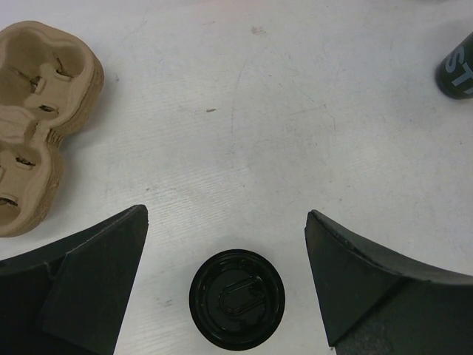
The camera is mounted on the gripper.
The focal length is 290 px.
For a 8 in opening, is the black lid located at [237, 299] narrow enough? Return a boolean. True
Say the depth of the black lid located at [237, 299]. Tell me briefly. The black lid located at [237, 299] sits 11.2 in from the camera.
